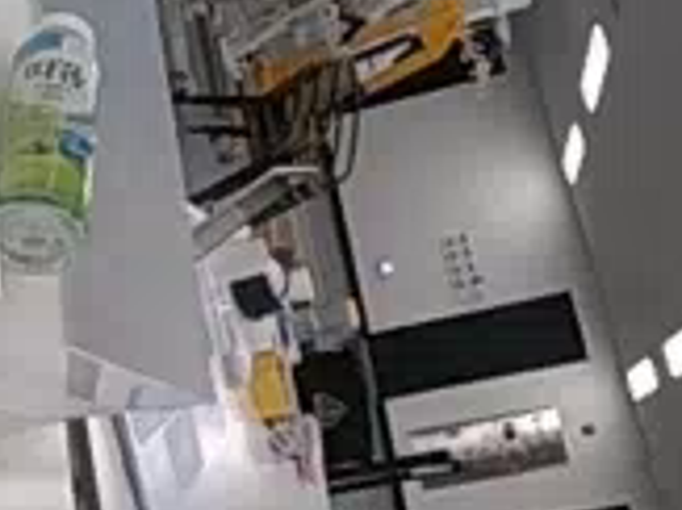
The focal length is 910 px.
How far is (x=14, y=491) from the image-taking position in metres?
0.450

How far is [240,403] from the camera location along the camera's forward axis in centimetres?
137.4

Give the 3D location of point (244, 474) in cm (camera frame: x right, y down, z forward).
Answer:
(-14.0, 31.3, 129.9)

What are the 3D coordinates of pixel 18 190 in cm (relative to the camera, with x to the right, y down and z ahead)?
(-16.1, -3.2, 43.8)

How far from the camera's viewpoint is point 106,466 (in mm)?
833

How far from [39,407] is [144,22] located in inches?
10.82

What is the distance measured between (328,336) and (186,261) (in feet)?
4.838

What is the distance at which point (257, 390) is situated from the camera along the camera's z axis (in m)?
1.482

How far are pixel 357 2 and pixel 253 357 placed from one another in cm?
393.8

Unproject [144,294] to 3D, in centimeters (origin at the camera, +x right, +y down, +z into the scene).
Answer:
(-12.2, 2.5, 55.2)

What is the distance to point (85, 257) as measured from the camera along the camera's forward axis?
22.42 inches

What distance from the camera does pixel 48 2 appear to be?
0.616 meters

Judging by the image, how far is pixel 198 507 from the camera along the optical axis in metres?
1.068

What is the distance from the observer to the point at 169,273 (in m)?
0.551

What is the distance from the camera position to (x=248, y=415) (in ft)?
4.652
